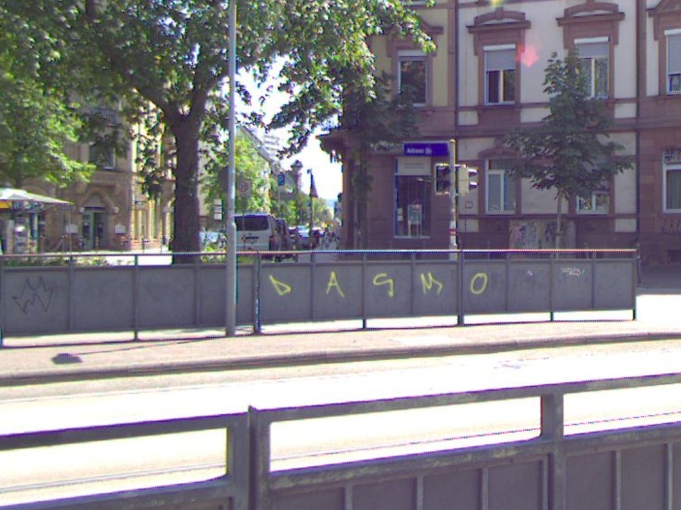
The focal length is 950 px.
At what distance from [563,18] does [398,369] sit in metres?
25.0

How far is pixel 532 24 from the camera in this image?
3237 centimetres

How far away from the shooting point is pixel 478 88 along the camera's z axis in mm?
33496

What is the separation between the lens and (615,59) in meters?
30.9

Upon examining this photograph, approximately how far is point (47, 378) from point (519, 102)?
1016 inches

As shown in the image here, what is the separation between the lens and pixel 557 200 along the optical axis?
1265 inches

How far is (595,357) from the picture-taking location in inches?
396

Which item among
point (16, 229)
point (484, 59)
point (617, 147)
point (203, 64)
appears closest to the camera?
point (203, 64)

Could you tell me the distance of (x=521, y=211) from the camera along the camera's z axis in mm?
32767

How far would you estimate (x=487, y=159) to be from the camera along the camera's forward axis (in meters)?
34.2

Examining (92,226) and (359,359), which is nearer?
(359,359)

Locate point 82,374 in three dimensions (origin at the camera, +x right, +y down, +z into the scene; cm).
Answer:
(-236, 106, 940)

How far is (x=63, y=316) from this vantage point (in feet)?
36.9

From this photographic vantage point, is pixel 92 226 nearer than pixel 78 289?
No

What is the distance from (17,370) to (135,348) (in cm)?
126

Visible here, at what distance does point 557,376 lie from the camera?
9030 millimetres

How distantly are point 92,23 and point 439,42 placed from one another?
1720cm

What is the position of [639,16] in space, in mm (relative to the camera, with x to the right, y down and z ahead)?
(9912, -7574, 30264)

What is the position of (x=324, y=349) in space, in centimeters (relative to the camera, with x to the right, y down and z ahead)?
(-14, 97, 1032)

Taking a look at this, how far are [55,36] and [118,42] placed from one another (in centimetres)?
153

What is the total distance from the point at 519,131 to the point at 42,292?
62.7 feet

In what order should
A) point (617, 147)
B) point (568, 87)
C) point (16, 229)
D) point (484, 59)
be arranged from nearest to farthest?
point (568, 87) < point (617, 147) < point (484, 59) < point (16, 229)
